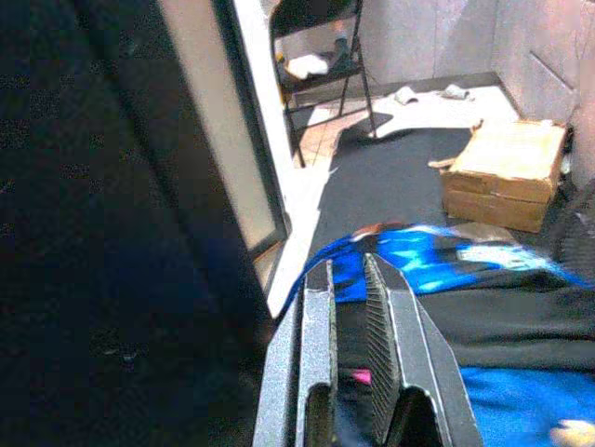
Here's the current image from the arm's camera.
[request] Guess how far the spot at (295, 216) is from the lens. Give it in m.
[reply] about 1.383 metres
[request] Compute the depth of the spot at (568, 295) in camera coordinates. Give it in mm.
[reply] about 318 millimetres
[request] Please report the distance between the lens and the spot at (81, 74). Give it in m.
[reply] about 0.266 metres
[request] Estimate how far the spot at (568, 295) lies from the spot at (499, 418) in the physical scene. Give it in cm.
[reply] about 12.5 centimetres
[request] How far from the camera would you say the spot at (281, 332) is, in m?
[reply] about 0.081 metres
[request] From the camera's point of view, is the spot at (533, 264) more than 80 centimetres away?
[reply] no
